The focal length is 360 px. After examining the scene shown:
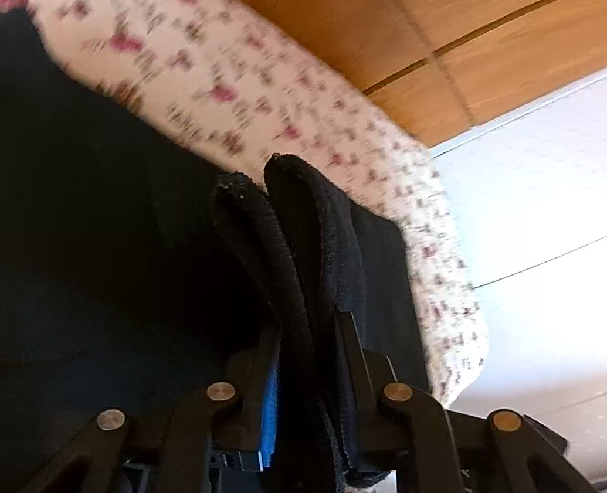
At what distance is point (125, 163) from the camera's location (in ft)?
0.569

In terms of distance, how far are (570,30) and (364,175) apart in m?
0.598

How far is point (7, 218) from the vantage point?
11.7cm

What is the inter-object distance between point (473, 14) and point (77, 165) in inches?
24.92

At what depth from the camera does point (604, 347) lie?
0.670m

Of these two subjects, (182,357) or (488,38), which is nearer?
(182,357)

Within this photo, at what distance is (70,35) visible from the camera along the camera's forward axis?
17.4cm

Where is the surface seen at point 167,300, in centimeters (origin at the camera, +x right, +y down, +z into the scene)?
(-6.7, 2.7, 17.0)

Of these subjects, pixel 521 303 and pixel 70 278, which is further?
pixel 521 303

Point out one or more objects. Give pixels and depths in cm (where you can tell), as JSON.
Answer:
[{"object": "pants", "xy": [305, 285]}, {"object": "bedspread", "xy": [198, 50], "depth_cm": 28.1}]

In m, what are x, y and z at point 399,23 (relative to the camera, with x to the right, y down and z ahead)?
(0.156, -0.360, 0.491)

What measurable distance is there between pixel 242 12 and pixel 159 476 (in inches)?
17.90

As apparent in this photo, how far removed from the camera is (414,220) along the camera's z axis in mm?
614

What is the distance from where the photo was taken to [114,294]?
14.9cm

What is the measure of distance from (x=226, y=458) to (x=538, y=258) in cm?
94.8

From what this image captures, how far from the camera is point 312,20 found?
464 millimetres

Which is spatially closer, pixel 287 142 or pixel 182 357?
pixel 182 357

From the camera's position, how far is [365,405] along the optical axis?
0.077m
